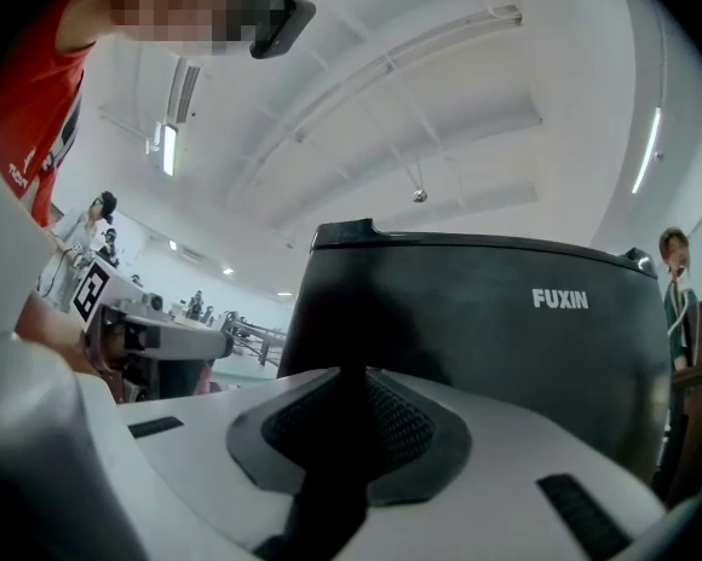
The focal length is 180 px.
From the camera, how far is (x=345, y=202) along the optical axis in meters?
3.629

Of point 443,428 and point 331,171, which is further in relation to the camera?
point 331,171

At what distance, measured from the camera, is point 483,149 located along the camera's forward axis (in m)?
1.882

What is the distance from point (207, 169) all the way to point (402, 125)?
368.8 cm

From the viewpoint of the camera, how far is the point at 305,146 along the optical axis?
2410 millimetres

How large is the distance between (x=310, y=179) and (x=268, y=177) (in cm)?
85.7

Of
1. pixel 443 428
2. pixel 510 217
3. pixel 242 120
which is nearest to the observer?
pixel 443 428

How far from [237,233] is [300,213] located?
224.6 cm

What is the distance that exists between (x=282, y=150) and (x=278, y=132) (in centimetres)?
26.8

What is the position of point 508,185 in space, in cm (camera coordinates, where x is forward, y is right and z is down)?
(226.5, 266.2, -158.5)

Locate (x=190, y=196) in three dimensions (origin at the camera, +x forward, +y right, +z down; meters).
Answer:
(3.459, -4.024, -2.059)

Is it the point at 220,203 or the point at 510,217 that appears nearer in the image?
the point at 510,217

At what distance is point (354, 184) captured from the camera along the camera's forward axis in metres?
2.929

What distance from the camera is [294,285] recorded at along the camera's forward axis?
6.452 meters

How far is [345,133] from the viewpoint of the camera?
215.0cm

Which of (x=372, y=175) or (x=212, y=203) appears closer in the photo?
(x=372, y=175)

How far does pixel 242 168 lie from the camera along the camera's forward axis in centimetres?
279.4

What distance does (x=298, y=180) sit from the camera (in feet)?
10.300

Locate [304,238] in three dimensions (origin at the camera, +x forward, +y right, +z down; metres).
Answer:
(5.044, -1.332, -1.184)

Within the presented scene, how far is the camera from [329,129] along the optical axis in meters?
2.115

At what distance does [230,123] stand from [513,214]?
5.137m

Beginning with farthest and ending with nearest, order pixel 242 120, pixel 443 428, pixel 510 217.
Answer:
1. pixel 510 217
2. pixel 242 120
3. pixel 443 428

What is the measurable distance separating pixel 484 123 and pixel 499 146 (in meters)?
0.469
